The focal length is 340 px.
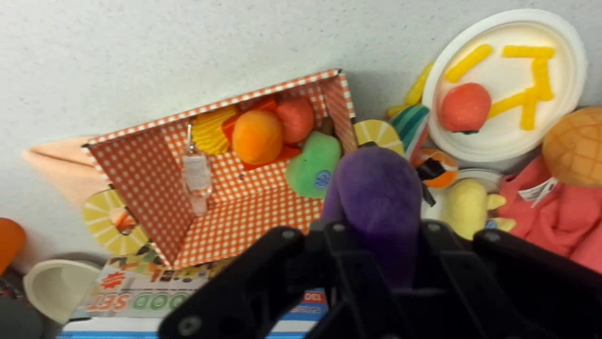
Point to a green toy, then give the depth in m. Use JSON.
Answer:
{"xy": [313, 165], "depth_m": 0.390}

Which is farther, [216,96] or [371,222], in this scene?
[216,96]

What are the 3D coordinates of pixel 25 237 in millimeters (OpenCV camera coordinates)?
(-423, 102, 528)

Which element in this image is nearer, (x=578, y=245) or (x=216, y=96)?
(x=216, y=96)

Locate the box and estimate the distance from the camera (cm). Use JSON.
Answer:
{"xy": [134, 181], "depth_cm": 38.7}

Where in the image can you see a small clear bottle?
(196, 174)

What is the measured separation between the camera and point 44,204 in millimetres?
499

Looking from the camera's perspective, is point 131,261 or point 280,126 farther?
point 131,261

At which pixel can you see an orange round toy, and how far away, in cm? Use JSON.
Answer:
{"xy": [257, 136], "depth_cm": 34.0}

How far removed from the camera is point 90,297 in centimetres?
40.4

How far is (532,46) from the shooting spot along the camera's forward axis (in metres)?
0.376

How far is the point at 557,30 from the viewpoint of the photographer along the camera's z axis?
35.8 centimetres

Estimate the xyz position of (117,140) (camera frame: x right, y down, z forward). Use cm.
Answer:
(-19.7, -3.3, 36.8)

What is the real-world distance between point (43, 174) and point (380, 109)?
0.440 m

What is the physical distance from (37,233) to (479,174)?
2.117 ft

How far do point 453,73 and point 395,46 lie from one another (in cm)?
7.1

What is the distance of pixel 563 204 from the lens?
44.6 centimetres

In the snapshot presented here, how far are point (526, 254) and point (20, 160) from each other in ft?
1.881

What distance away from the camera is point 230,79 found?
1.335 feet

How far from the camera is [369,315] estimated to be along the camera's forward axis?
0.077 meters

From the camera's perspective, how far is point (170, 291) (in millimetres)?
402
